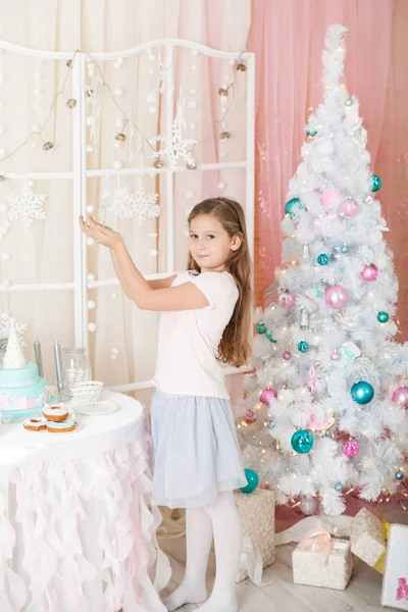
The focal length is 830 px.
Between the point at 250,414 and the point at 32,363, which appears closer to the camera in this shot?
the point at 32,363

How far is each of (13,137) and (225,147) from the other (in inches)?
36.5

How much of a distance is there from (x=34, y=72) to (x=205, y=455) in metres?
1.54

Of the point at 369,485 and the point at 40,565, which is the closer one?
the point at 40,565

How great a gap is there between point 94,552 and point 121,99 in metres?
1.71

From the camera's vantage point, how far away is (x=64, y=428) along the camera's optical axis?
2.38m

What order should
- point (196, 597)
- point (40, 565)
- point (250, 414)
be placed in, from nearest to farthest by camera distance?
point (40, 565) < point (196, 597) < point (250, 414)

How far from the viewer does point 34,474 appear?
2.28 m

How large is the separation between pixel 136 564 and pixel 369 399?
3.44 feet

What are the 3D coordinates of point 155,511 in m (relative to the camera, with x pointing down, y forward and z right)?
(0.67, 2.69, -0.16)

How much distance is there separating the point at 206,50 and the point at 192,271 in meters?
1.15

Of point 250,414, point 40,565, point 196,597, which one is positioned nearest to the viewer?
point 40,565

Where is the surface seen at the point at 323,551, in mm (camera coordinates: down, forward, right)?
(880, 2982, 430)

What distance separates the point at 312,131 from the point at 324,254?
462 millimetres

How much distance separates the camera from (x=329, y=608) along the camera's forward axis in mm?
2820

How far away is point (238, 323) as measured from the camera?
2.77 metres

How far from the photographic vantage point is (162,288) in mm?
2748

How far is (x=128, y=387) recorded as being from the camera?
3.34 m

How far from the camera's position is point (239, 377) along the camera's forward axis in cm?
370

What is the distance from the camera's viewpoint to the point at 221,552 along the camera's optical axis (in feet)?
8.79

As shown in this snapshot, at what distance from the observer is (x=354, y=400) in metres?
3.06

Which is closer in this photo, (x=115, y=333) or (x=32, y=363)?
(x=32, y=363)

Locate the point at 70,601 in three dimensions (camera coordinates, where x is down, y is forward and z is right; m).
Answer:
(0.84, 2.37, -0.38)
